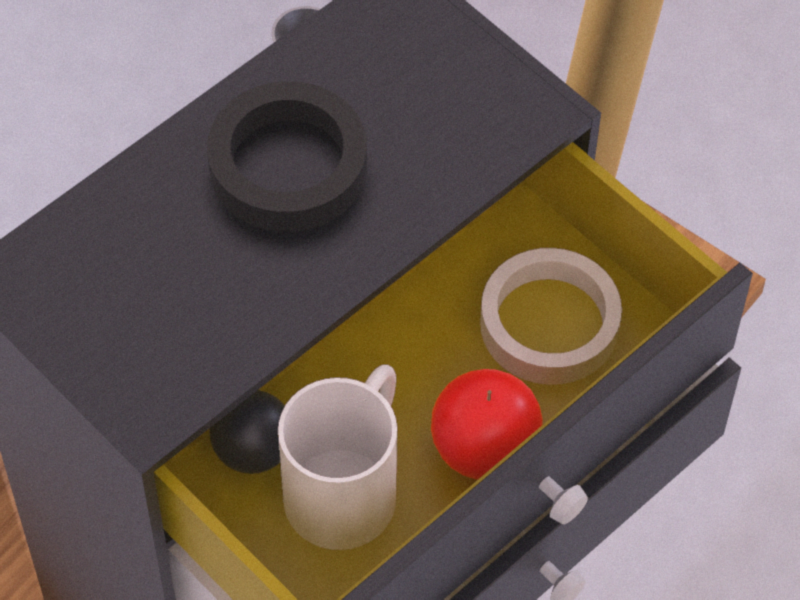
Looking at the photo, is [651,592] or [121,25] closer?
[651,592]

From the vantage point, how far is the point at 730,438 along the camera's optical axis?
290.8 cm

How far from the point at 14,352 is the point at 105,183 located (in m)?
0.137

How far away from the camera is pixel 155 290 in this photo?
4.995 ft

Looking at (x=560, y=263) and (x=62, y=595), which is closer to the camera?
(x=560, y=263)

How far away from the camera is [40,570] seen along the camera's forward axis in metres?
1.888

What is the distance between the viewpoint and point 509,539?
1.547m

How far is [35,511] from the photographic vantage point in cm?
176.2

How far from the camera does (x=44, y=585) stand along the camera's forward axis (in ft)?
6.278

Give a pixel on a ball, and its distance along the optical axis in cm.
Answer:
(249,434), 153.2 cm

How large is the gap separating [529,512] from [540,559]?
0.066 m

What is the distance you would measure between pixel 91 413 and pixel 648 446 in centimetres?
39.2

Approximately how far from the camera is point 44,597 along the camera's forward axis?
194.5 cm

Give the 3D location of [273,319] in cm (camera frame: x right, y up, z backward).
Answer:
(-8.2, -1.3, -151.1)

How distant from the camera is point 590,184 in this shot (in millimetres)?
1625

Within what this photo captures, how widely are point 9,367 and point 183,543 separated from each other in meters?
0.165

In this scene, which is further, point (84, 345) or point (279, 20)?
point (279, 20)

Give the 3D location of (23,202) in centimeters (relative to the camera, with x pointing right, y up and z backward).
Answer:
(-50.1, 13.0, -308.6)
